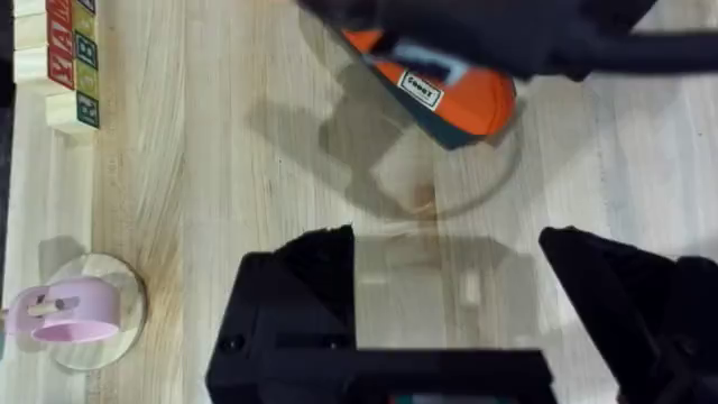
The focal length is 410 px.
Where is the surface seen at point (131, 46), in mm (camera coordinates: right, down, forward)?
(-221, -158, 403)

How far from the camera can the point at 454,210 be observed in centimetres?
35.0

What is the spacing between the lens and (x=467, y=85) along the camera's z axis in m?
0.29

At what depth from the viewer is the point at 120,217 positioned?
38.1cm

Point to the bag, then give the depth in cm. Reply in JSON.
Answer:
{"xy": [460, 99], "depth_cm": 30.4}

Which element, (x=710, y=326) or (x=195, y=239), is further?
(x=195, y=239)

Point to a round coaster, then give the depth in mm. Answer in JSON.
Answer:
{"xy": [131, 305], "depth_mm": 358}

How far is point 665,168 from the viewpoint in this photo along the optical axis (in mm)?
337

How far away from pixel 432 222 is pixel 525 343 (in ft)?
0.40

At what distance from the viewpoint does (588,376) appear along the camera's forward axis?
0.32m

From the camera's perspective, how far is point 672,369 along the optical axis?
0.12 m

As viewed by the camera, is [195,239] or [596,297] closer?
[596,297]

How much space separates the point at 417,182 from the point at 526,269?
0.12 metres

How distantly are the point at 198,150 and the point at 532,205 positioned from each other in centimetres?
30.3

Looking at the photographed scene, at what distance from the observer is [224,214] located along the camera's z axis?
371 mm

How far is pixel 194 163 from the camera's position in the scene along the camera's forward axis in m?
0.38

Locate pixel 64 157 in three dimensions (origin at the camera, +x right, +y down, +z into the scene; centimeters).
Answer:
(-28.2, -4.7, 39.5)

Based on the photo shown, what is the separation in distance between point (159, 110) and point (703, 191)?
48.1cm
